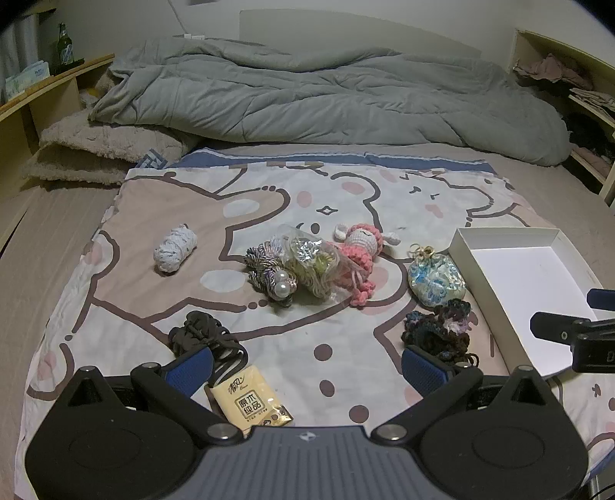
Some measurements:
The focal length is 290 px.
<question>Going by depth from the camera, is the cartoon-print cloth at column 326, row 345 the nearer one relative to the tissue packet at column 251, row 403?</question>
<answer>no</answer>
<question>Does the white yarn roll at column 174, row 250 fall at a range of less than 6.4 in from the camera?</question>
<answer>no</answer>
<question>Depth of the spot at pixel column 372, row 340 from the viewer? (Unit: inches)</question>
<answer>It's 12.9 in away.</answer>
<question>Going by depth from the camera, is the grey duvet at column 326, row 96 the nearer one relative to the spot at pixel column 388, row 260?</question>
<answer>no</answer>
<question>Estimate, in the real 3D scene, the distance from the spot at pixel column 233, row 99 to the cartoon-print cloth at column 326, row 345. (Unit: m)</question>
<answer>approx 0.641 m</answer>
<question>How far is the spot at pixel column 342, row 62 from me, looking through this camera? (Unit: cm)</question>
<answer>83.8 cm.</answer>
